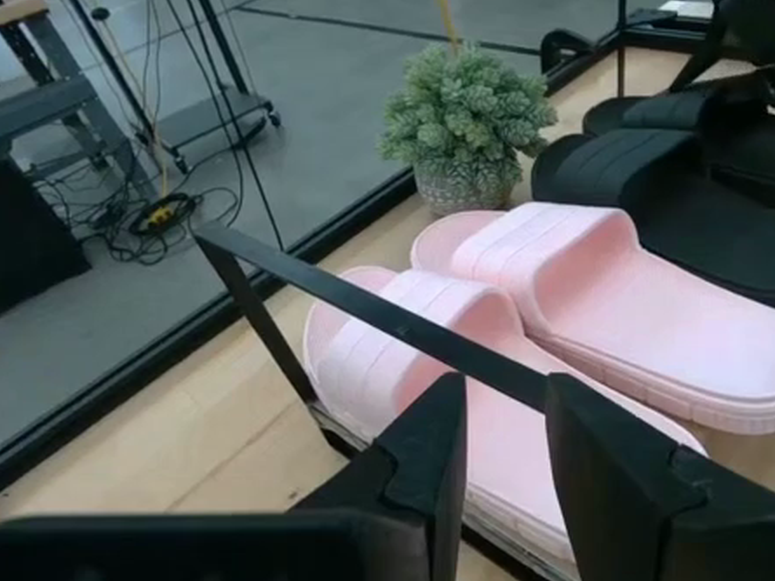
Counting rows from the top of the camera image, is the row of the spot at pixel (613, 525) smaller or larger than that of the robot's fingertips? Larger.
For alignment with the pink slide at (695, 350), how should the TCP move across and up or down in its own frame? Right: 11.0 centimetres, down: 6.5 centimetres.
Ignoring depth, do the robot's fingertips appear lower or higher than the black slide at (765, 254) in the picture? Lower.
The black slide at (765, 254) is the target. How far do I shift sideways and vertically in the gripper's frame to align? Right: 16.8 centimetres, down: 2.9 centimetres.
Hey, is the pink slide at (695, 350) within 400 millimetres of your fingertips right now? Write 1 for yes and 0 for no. 1
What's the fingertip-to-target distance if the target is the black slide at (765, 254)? 27.9 centimetres.
